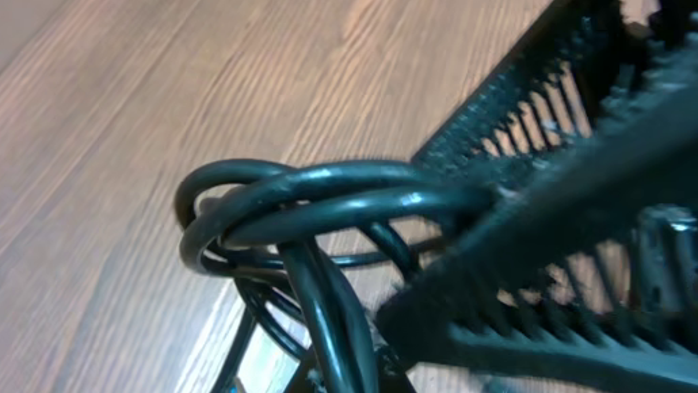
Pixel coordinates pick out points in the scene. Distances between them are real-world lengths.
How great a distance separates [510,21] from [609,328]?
587mm

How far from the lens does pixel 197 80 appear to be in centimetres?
53.7

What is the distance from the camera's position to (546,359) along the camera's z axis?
7.8cm

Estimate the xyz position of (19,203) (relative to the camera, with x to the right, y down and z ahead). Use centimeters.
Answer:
(-33.9, 0.8, 45.9)

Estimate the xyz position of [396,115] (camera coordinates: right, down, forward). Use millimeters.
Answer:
(55, -92, 507)

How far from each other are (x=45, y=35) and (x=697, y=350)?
2.331 ft

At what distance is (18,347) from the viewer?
390 mm

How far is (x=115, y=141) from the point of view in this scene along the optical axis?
0.495 m

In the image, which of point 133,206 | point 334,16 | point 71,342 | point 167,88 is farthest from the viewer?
point 334,16

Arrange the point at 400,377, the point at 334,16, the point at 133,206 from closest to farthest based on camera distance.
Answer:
the point at 400,377 → the point at 133,206 → the point at 334,16

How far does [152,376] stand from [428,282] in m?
0.377

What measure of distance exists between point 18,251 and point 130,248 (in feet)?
0.361

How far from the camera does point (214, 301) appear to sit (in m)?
0.408

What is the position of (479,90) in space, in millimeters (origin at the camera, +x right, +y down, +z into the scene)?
(39, -31, 130)

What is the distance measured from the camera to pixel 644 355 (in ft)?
0.239

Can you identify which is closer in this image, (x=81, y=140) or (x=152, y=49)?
(x=81, y=140)

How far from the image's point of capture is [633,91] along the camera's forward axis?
0.122m

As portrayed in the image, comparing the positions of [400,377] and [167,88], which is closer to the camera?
[400,377]

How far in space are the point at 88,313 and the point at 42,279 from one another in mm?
61

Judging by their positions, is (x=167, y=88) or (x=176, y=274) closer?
(x=176, y=274)

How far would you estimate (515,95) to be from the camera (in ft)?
0.420

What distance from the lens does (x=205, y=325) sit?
39.7 centimetres

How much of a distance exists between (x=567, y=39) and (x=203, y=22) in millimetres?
557
